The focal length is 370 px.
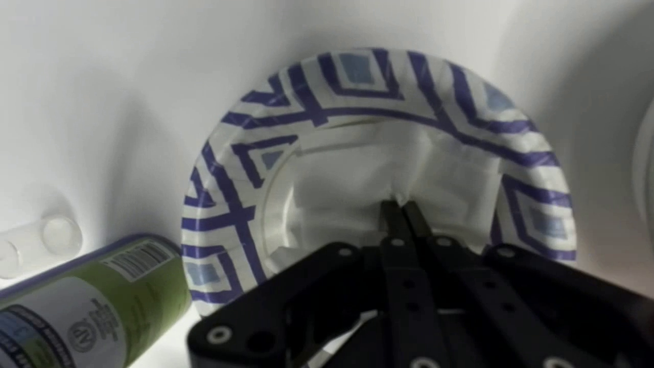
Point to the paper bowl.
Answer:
(357, 76)

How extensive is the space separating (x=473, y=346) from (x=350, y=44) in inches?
5.25

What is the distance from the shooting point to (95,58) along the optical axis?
0.606 feet

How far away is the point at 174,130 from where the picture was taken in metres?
0.186

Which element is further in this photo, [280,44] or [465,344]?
[280,44]

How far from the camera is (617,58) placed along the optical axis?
158mm

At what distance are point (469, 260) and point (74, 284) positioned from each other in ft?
0.455

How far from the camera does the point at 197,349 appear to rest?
0.263ft

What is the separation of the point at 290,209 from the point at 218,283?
0.046 m

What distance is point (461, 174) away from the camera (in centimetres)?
16.2

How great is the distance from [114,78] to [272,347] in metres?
0.163

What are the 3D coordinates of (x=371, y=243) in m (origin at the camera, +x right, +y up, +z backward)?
(0.019, -0.025, -0.164)

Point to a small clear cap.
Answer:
(58, 235)

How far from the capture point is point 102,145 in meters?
0.192

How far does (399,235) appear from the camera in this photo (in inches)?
5.24

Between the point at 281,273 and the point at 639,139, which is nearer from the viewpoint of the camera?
the point at 281,273

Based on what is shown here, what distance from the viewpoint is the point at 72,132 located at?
193 mm

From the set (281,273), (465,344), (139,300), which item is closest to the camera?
(465,344)

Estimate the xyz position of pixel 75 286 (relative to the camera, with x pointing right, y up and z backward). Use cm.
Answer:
(-9.2, -3.7, -13.6)
